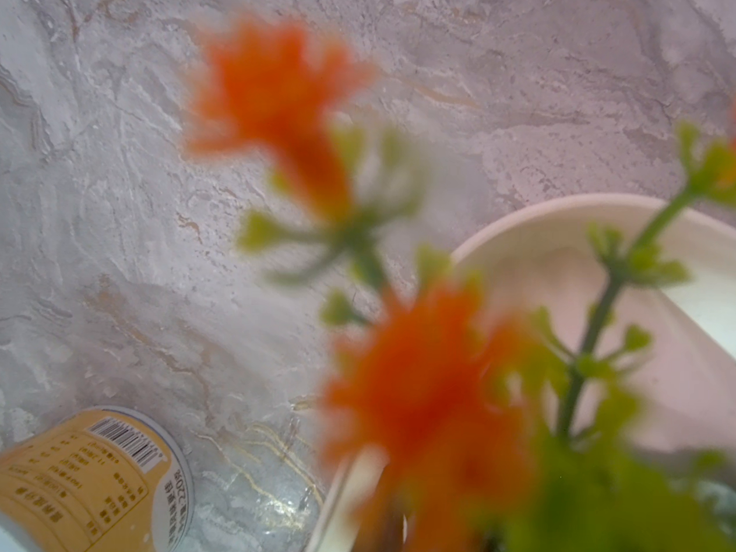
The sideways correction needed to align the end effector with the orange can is 11.3 centimetres to the left.
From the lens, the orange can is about 11.8 centimetres away.
